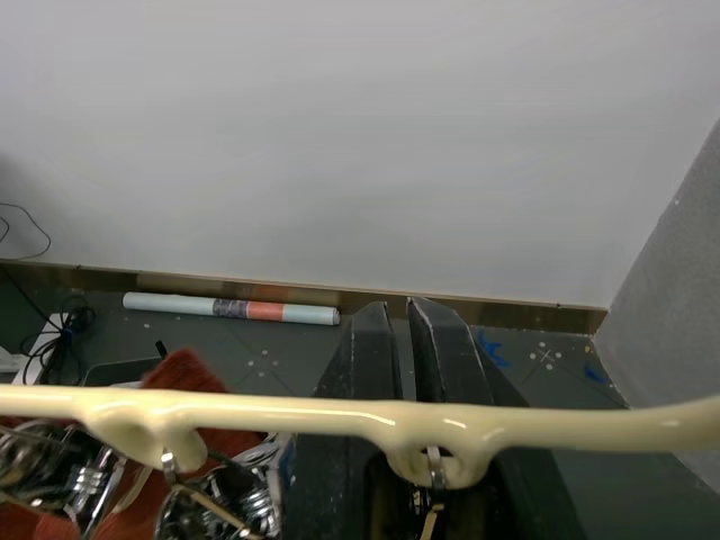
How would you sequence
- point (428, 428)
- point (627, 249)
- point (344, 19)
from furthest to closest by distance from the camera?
point (627, 249) → point (344, 19) → point (428, 428)

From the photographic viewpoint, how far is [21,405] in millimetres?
66

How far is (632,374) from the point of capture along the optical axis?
871 millimetres

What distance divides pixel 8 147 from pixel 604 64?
1.083m

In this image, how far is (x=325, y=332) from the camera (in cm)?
108.4

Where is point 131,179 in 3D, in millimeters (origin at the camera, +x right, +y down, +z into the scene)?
(-465, -179, 883)

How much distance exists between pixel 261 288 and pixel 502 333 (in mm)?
590

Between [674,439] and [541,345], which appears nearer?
[674,439]

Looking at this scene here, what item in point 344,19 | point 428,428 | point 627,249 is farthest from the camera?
point 627,249

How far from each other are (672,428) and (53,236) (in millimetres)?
1294

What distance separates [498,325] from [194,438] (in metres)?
1.041

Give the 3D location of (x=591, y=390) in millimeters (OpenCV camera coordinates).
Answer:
(486, 260, 921)

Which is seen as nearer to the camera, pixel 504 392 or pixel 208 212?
pixel 504 392

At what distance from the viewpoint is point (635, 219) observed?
2.564 ft

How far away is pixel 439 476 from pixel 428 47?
2.171 feet

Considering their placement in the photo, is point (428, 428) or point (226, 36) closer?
point (428, 428)

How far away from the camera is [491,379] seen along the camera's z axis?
0.071m

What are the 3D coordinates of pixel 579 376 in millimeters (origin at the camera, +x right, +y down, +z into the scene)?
(474, 235, 944)

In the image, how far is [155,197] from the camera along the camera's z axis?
91.0cm

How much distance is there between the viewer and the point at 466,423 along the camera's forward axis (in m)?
0.061

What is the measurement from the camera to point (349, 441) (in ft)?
0.205

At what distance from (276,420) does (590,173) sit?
0.798 m

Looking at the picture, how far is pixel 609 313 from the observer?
0.940 metres
